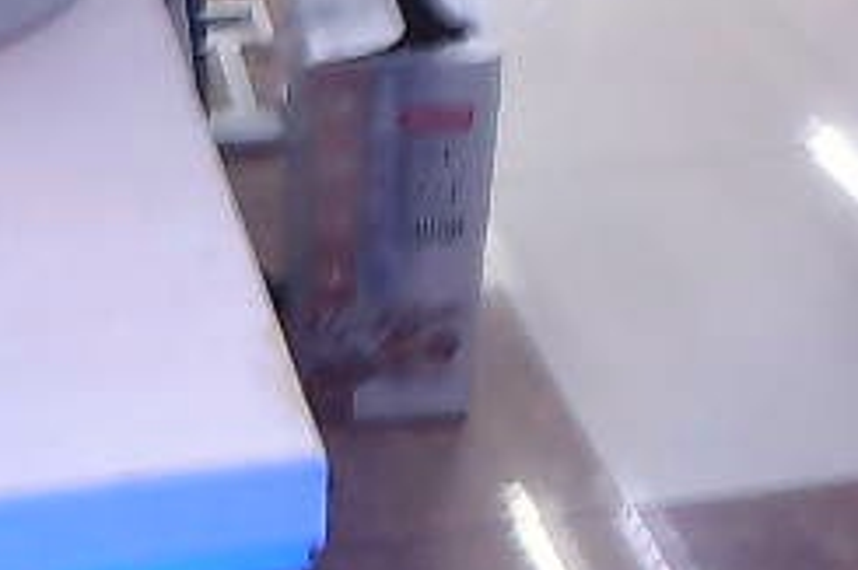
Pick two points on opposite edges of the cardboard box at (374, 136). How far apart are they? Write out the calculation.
Physical span ≈ 17.8 cm
Edge pixels: (292, 136), (495, 136)
Span in pixels = 495 - 292 = 203 px
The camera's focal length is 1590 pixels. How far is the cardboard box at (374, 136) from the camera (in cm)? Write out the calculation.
Depth = focal length · physical span / span in pixels = 1590 · 17.8 / 203 = 139.4 cm
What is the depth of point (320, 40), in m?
1.347
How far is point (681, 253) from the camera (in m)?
1.821
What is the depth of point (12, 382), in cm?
35.1
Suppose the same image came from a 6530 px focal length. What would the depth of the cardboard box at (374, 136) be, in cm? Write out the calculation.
Depth = focal length · physical span / span in pixels = 6530 · 17.8 / 203 = 572.6 cm
